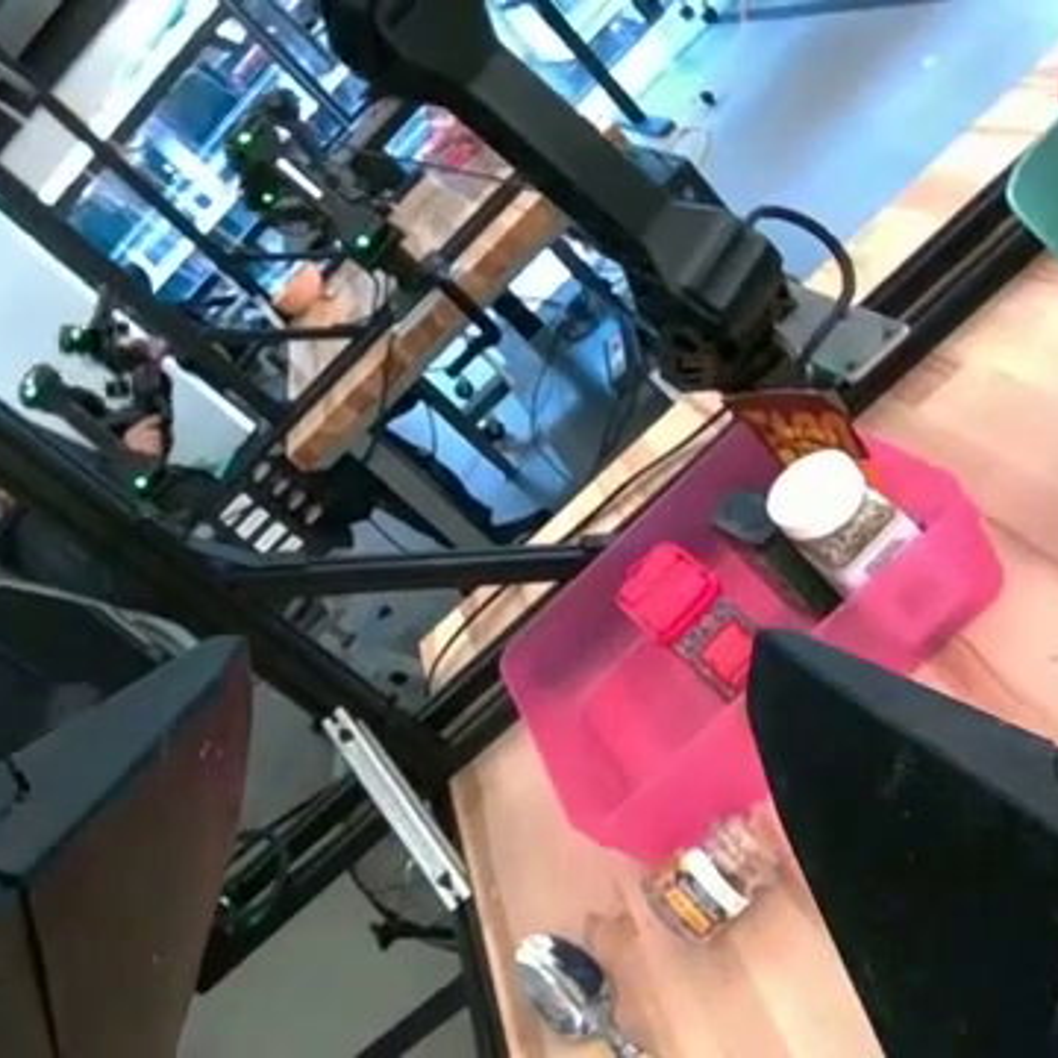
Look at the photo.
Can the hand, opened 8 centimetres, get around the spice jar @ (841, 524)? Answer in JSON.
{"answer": true}
